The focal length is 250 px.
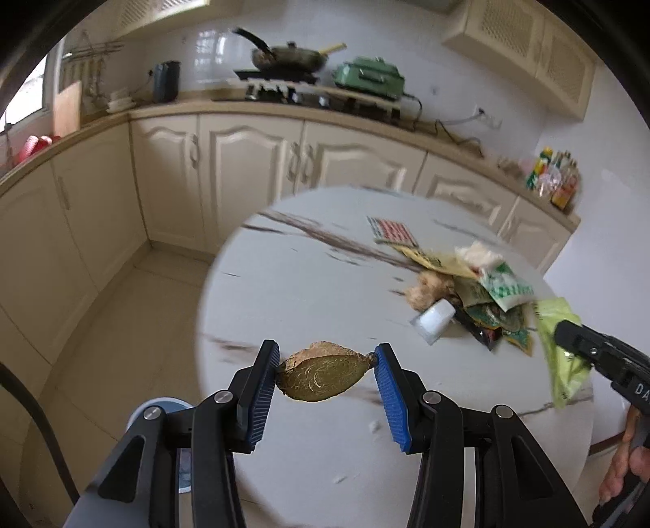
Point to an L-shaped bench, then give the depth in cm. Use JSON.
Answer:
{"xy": [283, 108], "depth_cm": 64.2}

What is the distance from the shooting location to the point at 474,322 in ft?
0.802

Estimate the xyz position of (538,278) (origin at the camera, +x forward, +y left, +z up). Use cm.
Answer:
(38.2, -42.1, 0.7)

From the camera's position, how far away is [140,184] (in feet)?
2.785

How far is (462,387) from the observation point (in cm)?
19.7

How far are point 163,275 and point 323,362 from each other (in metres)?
1.207

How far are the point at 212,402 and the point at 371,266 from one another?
9.70 inches

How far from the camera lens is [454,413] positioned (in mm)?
67

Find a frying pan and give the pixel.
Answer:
[290,57]

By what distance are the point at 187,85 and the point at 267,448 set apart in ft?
5.257

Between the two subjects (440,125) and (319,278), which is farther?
(440,125)

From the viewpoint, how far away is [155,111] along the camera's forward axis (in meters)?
0.635

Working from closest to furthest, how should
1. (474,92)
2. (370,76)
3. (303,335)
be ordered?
(303,335)
(370,76)
(474,92)

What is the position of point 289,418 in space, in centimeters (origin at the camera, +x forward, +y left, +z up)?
(15.8, 2.5, -9.3)

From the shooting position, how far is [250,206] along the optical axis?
35.21 inches

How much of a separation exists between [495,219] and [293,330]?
90.5cm

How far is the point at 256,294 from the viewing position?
0.232 m

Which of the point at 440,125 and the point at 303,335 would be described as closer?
the point at 303,335

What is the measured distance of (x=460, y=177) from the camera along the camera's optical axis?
714 mm
